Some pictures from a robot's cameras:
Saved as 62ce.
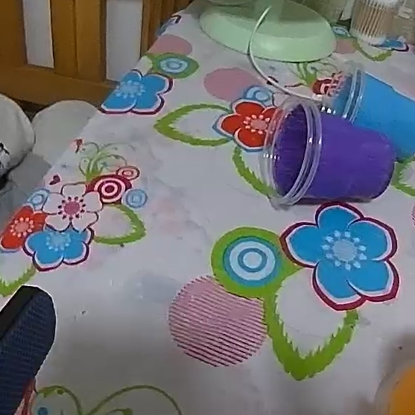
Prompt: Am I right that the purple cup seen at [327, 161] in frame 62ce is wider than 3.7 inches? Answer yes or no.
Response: No.

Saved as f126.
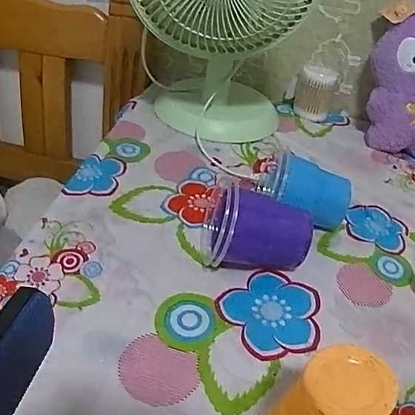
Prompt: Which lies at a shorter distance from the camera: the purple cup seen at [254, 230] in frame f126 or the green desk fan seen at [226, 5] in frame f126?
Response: The purple cup.

